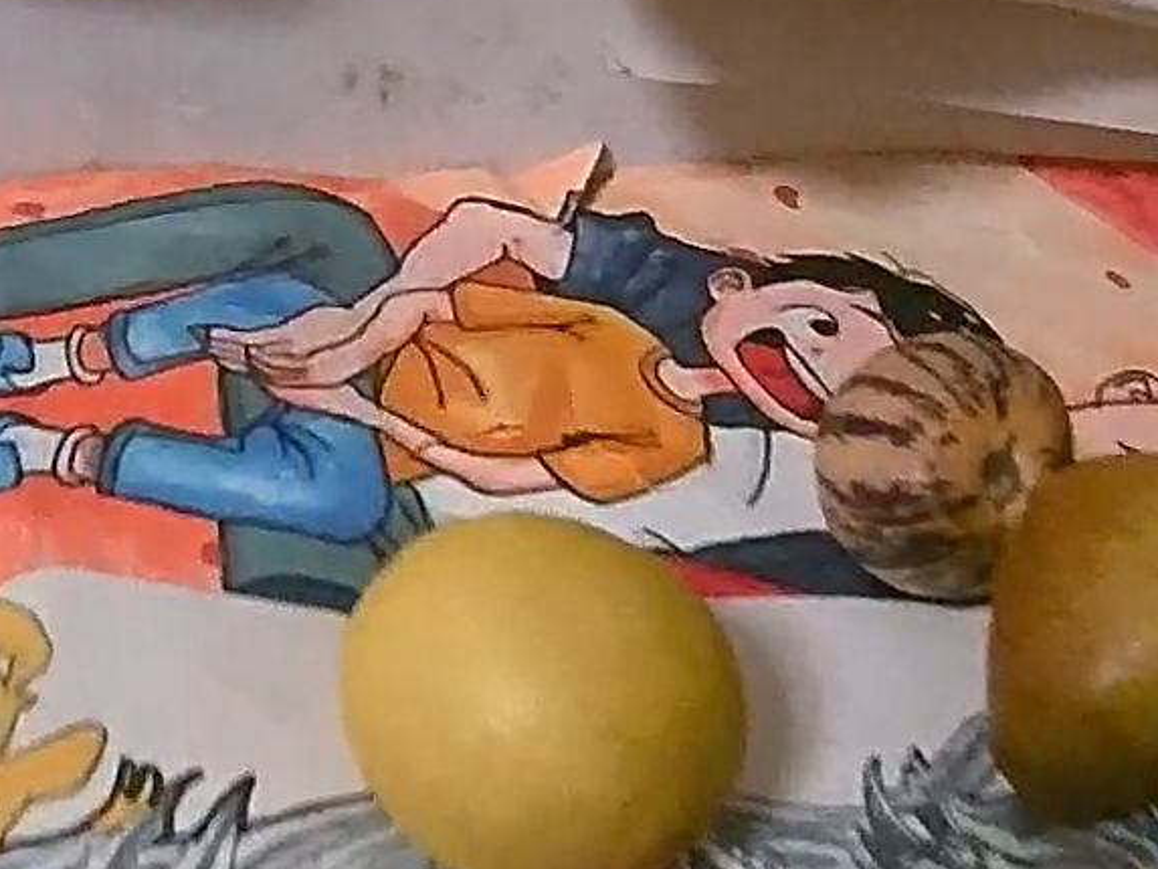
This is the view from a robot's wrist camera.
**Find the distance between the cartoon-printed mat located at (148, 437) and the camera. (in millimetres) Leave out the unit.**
303

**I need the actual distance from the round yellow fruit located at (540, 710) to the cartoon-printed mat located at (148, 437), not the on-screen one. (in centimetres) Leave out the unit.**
13

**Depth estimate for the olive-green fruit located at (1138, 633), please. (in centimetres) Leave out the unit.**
22

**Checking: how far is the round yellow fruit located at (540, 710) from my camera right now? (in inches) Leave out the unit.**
8

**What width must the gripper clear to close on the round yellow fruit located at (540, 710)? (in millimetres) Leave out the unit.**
62

